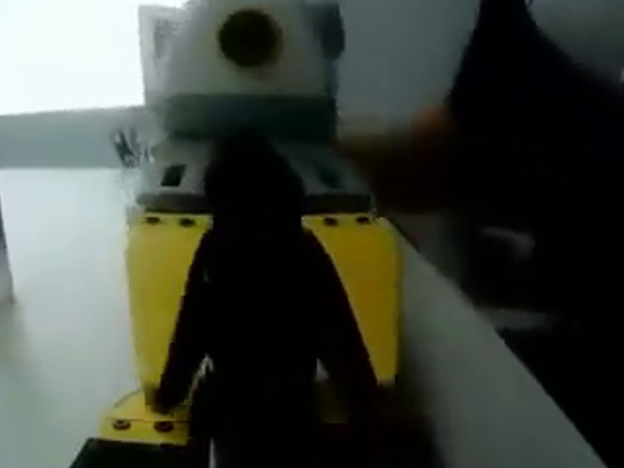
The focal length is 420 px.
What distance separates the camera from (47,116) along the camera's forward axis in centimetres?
115.0

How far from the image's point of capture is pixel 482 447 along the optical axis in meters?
0.139

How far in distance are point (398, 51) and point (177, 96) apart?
1138 millimetres

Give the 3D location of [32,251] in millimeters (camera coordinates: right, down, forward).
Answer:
(-254, 21, 318)

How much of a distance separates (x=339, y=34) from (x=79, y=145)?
4.200ft

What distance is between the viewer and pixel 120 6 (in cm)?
107.9

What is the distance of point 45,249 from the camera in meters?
0.329

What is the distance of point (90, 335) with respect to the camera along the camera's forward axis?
21.2 centimetres

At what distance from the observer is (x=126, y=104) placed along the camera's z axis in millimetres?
1176

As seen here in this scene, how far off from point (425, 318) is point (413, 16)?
115.5 cm

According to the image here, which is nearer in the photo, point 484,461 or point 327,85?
point 484,461

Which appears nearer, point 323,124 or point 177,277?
point 177,277

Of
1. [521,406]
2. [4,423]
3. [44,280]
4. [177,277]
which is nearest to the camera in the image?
[177,277]

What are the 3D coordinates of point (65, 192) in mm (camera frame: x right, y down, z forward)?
(-386, -61, 568)

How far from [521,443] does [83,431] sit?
7.14 inches

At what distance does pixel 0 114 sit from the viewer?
3.692 ft

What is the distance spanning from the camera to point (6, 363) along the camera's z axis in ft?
0.555

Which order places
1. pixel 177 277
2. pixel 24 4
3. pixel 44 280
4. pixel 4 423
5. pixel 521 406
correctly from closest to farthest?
pixel 177 277 → pixel 4 423 → pixel 521 406 → pixel 44 280 → pixel 24 4

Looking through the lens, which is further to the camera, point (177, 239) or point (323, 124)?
point (323, 124)

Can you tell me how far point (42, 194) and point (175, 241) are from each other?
58.1 cm

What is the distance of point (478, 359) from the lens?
0.660ft

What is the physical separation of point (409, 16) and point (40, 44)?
48.34 inches

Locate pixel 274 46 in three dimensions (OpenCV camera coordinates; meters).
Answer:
(-0.015, -0.086, 0.177)
